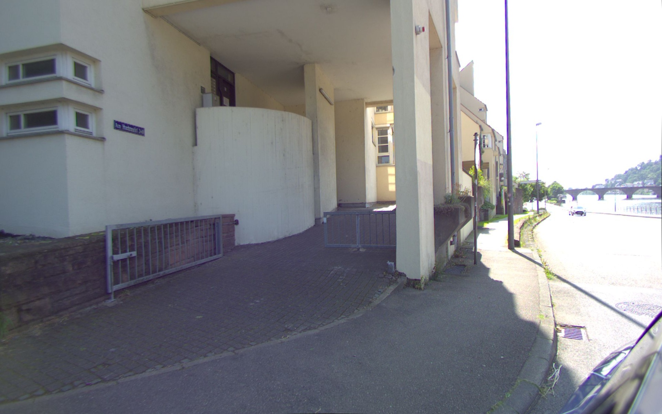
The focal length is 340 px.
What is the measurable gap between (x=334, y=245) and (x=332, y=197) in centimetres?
437

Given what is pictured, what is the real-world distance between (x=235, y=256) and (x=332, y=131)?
600 centimetres

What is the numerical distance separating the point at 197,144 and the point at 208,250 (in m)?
2.57

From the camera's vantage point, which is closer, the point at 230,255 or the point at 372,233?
the point at 230,255

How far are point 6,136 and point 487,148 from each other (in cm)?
3859

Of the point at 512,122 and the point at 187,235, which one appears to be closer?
the point at 187,235

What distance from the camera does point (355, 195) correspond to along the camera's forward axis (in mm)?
13374

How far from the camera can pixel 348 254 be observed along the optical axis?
6555 millimetres

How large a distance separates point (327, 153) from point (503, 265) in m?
5.66

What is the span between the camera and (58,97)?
5.03 m

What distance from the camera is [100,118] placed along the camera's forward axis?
18.6 ft

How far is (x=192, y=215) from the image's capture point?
21.2 ft

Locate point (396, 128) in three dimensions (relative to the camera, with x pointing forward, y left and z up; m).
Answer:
(5.50, -1.12, 1.15)

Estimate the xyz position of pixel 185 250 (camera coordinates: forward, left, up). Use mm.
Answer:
(6065, 2498, -805)

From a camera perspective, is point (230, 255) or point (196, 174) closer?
point (230, 255)

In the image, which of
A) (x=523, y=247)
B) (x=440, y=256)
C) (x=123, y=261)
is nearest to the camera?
(x=123, y=261)

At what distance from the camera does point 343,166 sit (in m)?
13.5

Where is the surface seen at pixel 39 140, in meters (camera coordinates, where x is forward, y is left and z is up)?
(5.12, 4.29, 0.90)

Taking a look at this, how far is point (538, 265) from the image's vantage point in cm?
803

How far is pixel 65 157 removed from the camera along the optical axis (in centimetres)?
504

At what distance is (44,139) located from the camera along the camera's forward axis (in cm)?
511

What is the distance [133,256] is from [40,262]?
1.25 m

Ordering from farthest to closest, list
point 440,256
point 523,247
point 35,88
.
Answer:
point 523,247
point 440,256
point 35,88
